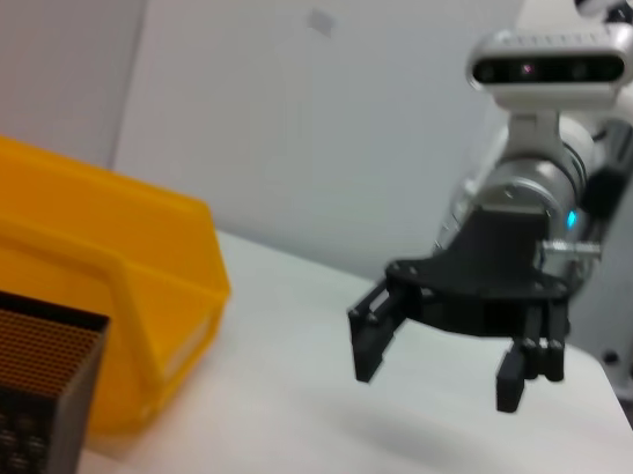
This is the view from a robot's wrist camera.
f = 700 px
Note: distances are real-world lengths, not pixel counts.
Question: What is the direct line distance between the point at column 454, row 177 and the point at column 458, row 279? Round it. Answer in a sentence.
Answer: The actual distance between the point at column 454, row 177 and the point at column 458, row 279 is close to 43 centimetres.

Question: What is the Euclidean distance between the point at column 7, row 42 and the point at column 196, row 376? Round it. Answer in a sentence.
Answer: The point at column 7, row 42 and the point at column 196, row 376 sit about 31 centimetres from each other.

Question: Please compare the point at column 458, row 279 and the point at column 222, row 246 and say which is nearer to the camera. Answer in a sentence.
Answer: Looking at the point at column 458, row 279 and the point at column 222, row 246, what sits nearer the lens is the point at column 458, row 279.

Question: Give the depth of the point at column 201, row 173 relative to the camera. Round it. Answer in a sentence.
Answer: The point at column 201, row 173 lies at roughly 84 centimetres from the camera.

Question: Would the point at column 287, row 346 be more than 110 centimetres from the camera in this shot? Answer yes or no.
Answer: no

Question: Which is nearest the camera out of the point at column 454, row 177 and the point at column 7, row 42? Answer in a sentence.
Answer: Comparing the point at column 454, row 177 and the point at column 7, row 42, the smaller distance from the camera belongs to the point at column 7, row 42.

Question: Can you measure the point at column 222, row 246 to the point at column 287, row 346? Round it. Answer in a sentence.
Answer: The vector from the point at column 222, row 246 to the point at column 287, row 346 has a length of 22 centimetres.

Question: Distance of the point at column 196, row 376 from the lens? Round it. Answer in a sentence.
Answer: In camera coordinates, the point at column 196, row 376 has a depth of 51 centimetres.

